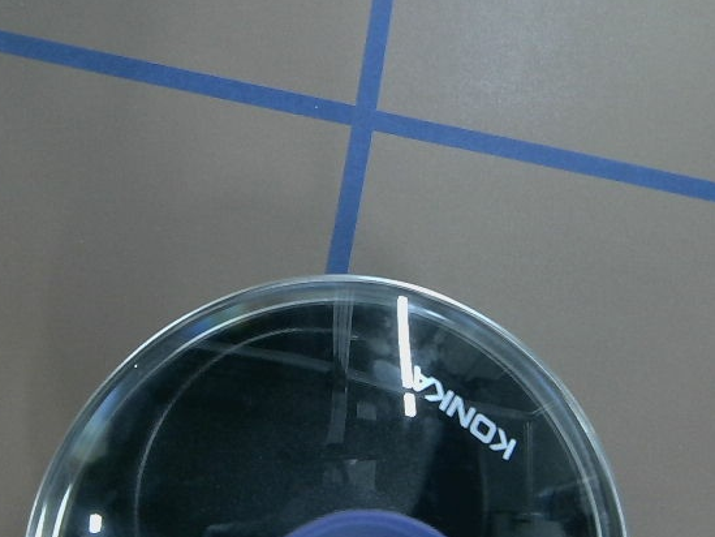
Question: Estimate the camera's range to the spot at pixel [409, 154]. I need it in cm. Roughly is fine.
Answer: Around 29 cm.

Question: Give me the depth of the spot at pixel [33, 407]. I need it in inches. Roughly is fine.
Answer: Around 10 in.

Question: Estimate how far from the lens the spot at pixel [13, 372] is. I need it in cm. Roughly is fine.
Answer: Around 25 cm.

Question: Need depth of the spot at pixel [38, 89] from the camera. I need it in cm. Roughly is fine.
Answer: Around 26 cm.

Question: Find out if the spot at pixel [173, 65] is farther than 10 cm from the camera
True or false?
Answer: True.

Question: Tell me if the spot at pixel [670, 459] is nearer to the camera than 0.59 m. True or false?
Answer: True.

